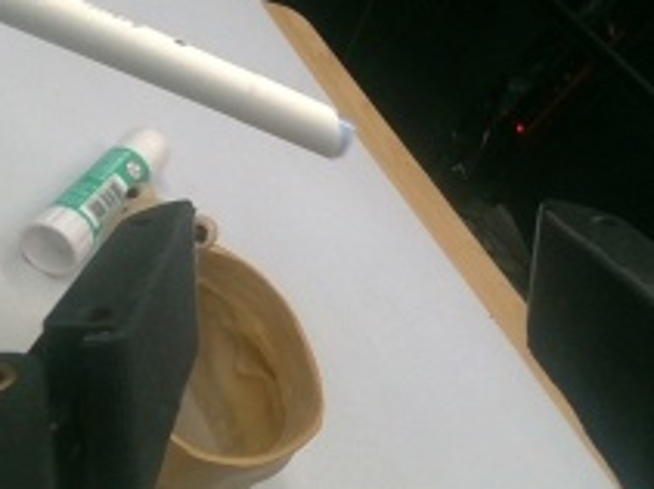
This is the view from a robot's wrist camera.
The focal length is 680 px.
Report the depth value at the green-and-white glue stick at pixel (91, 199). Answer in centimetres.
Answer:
27.9 centimeters
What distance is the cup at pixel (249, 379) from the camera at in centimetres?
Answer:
23.6 centimeters
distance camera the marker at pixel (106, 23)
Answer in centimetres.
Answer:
14.7 centimeters
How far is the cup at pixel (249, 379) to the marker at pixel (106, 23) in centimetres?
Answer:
13.3 centimeters
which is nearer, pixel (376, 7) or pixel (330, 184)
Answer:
pixel (330, 184)
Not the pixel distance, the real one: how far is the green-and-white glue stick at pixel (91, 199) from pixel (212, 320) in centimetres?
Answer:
8.5 centimeters
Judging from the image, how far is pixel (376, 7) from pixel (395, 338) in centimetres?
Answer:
125.2 centimeters
